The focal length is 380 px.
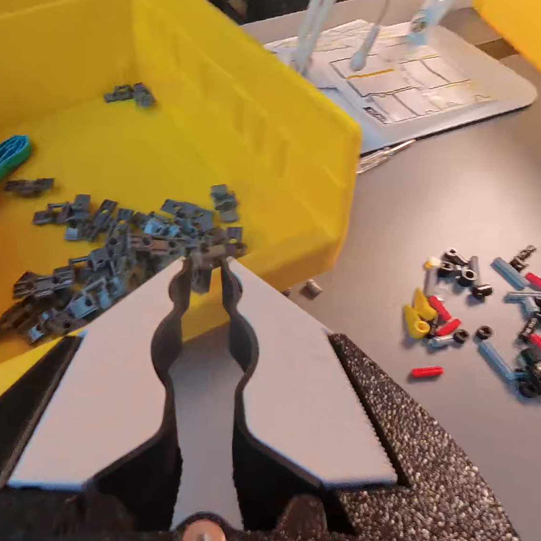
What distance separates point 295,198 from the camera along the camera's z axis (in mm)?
222

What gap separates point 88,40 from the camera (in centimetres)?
32.0

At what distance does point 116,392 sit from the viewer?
0.242ft

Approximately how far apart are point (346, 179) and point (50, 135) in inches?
10.70

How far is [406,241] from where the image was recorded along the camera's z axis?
0.906 ft

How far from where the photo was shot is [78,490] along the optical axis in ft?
0.182

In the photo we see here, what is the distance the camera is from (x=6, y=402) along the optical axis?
6.8 centimetres

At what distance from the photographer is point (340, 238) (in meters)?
0.204

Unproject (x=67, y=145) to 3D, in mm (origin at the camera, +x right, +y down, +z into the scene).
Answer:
(-175, -104, 310)

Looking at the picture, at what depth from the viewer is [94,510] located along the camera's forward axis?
2.10 inches

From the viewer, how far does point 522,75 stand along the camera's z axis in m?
0.407

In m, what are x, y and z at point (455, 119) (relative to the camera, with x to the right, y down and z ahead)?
(0.144, -0.120, 0.352)

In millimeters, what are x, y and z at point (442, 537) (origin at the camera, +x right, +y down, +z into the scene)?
(25, 40, 58)
